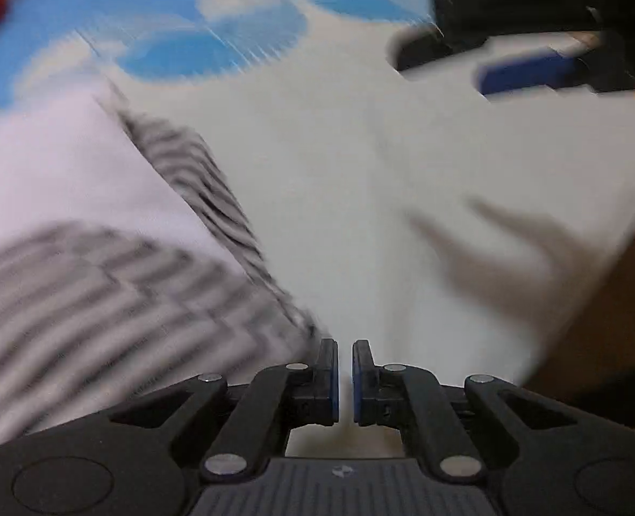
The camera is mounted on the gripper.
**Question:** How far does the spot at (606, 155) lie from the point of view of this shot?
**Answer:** about 37.9 cm

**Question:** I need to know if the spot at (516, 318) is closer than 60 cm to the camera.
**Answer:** yes

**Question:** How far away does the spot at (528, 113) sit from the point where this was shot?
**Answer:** about 40.9 cm

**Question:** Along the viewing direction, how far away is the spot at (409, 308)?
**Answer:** about 26.6 cm

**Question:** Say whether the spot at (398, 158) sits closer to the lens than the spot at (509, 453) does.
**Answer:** no

